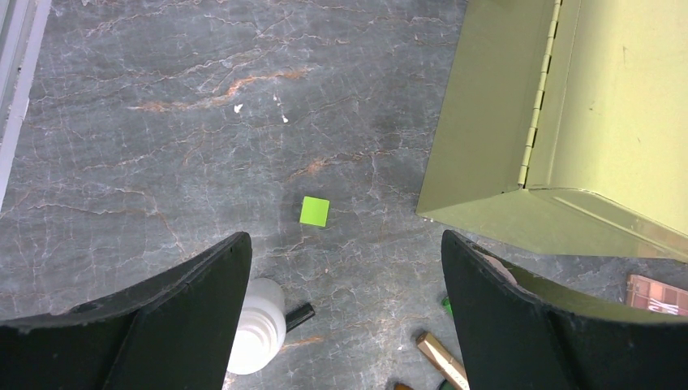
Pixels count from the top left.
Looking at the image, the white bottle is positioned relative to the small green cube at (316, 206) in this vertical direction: down.
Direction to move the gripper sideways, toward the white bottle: left.
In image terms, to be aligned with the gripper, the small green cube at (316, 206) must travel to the right.
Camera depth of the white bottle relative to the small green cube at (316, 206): closer.
